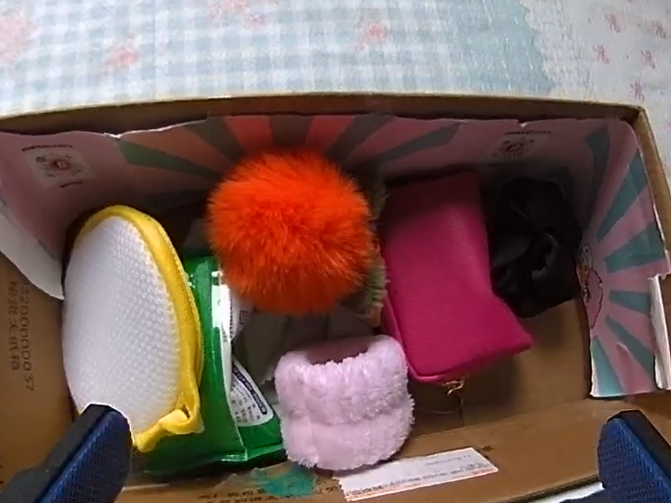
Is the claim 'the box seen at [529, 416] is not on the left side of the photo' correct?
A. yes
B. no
A

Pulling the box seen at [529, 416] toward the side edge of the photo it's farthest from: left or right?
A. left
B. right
A

